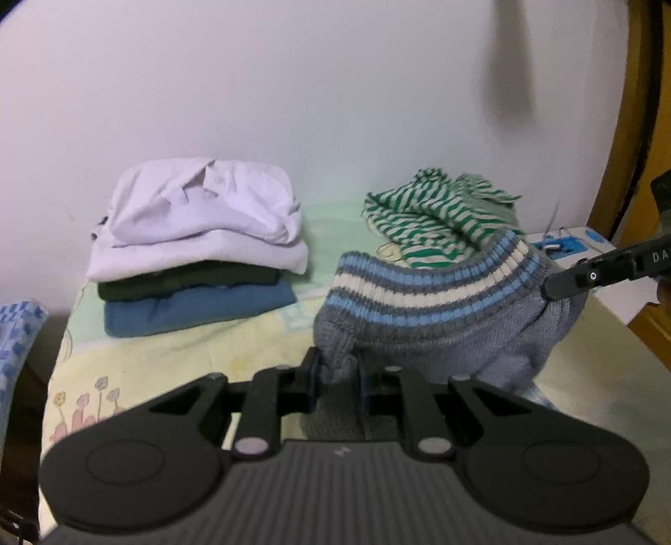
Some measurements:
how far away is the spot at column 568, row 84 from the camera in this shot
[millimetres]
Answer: 614
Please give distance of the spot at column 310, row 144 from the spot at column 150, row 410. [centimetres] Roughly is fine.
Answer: 50
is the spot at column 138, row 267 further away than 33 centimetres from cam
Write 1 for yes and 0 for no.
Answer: 0
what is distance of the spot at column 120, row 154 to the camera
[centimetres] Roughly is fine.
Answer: 36
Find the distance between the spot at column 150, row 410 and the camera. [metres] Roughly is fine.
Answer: 0.07
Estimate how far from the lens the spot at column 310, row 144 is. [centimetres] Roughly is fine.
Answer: 49
